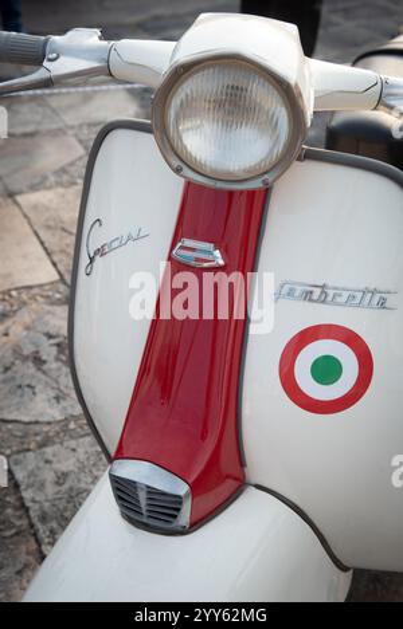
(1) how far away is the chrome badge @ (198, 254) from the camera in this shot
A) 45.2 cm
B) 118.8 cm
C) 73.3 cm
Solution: B)
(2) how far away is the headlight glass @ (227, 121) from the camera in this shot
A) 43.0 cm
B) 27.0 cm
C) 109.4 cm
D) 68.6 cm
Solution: C)
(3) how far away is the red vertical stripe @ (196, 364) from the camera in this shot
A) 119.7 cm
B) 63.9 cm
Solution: A)
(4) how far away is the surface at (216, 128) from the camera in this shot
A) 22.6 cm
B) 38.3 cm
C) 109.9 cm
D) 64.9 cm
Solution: C)
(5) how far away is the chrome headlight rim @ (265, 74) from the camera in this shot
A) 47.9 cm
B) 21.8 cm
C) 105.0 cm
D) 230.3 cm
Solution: C)
